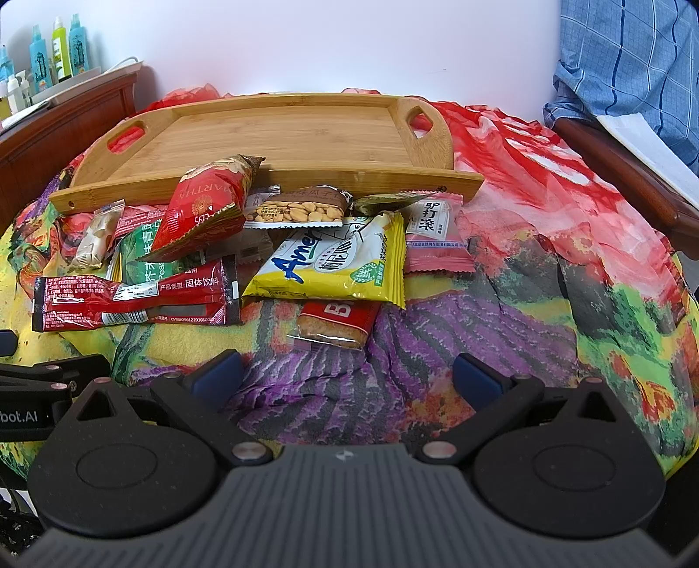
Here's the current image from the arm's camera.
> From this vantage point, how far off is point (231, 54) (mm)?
558
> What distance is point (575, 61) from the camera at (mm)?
426
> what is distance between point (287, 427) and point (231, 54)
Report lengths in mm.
736
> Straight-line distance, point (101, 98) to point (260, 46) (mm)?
351
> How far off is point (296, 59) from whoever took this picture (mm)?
571
